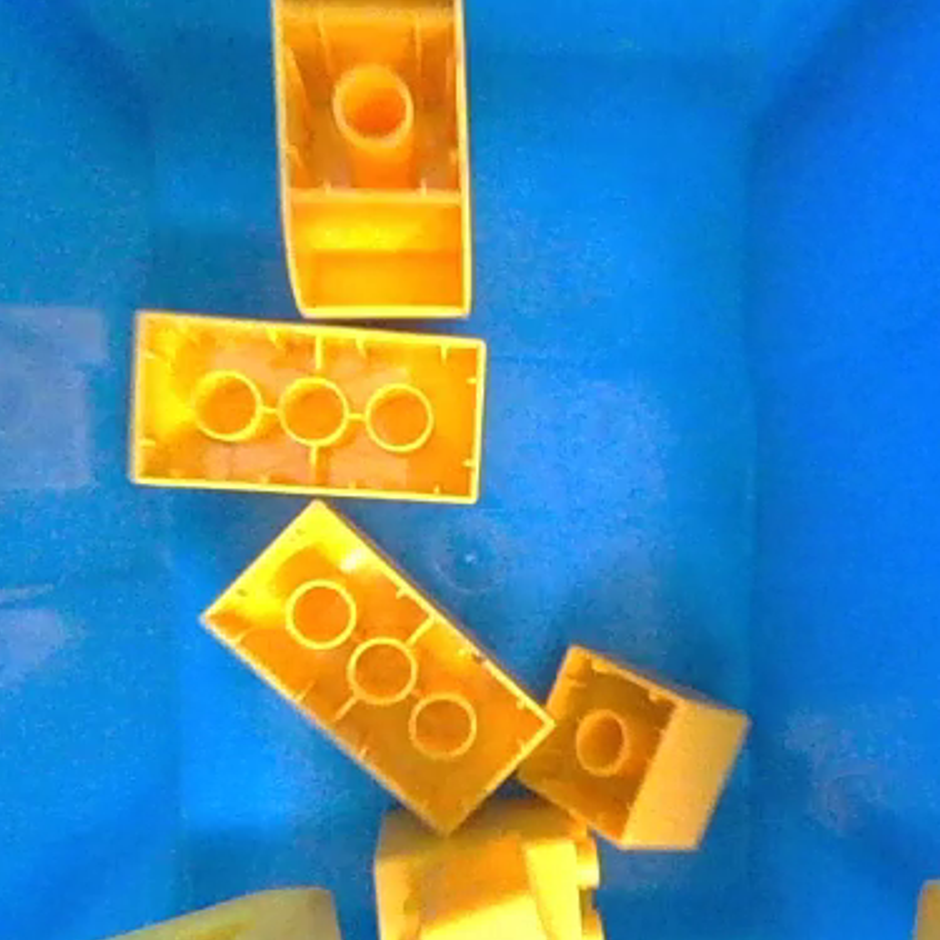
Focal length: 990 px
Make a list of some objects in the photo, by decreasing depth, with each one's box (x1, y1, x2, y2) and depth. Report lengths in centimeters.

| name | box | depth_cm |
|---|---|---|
| yellow toy brick | [519, 647, 747, 850] | 19.9 |
| yellow toy brick | [203, 504, 551, 832] | 19.0 |
| yellow toy brick | [130, 313, 486, 504] | 18.4 |

